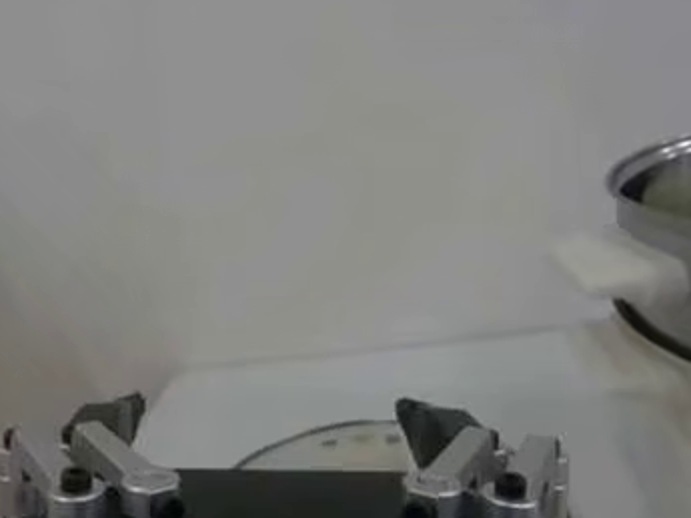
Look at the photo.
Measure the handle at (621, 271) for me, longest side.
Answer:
Approx. 0.074 m
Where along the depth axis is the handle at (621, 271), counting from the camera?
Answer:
Approx. 0.331 m
